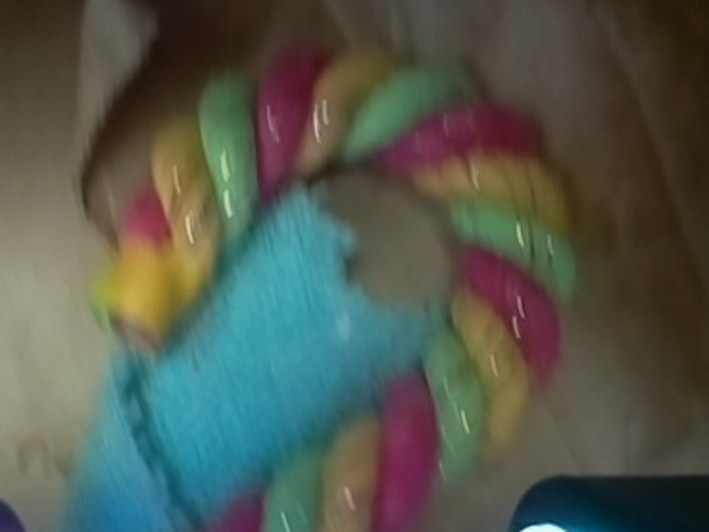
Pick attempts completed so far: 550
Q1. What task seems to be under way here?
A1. The gripper may be moving in to handle the twisted ring, though the blurry view doesn't make the task certain.

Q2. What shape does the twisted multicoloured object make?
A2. It curves round into a ring, like a wreath or a doughnut.

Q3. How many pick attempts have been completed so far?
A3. 550 pick attempts

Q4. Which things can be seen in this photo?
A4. A shiny twisted ring in several colours, a blue fabric-like piece, a pale brownish surface and a dark object with a bright light at the lower right corner.

Q5. Compute the depth of point (x=342, y=95) in camera coordinates. Measure in centimetres. Round it. Answer in JSON.
A5. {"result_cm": 9}

Q6. Estimate the distance that separates the teal cloth seen at (x=225, y=377) and point (x=12, y=79). Measure in centimetres. Round it. Answer in JSON.
A6. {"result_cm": 6}

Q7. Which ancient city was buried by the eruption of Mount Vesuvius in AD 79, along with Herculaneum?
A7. Pompeii was buried by that eruption.

